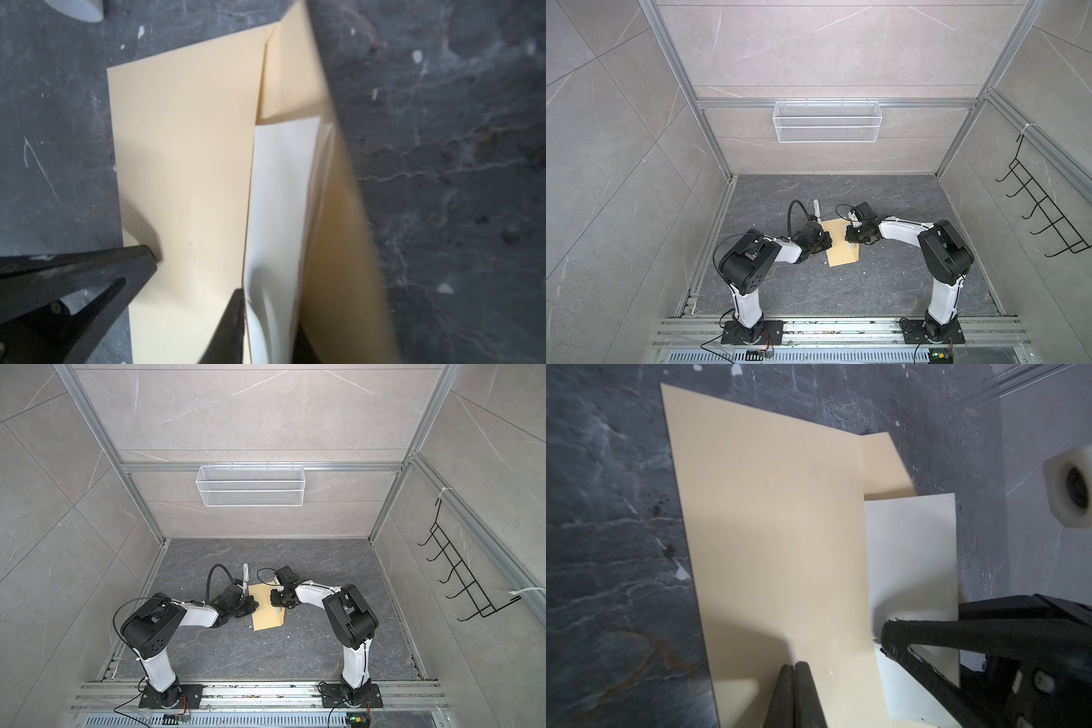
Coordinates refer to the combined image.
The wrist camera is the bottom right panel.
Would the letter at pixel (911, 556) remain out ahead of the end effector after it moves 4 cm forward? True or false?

true

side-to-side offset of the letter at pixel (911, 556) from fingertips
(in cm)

right by 7 cm

